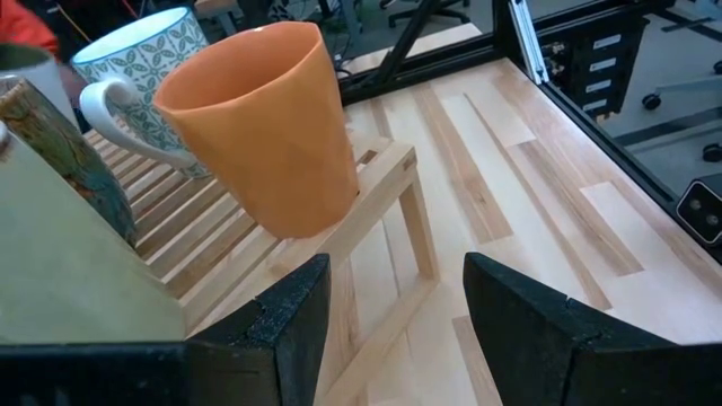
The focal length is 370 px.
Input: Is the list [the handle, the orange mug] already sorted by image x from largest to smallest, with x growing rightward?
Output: no
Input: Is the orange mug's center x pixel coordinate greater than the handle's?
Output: yes
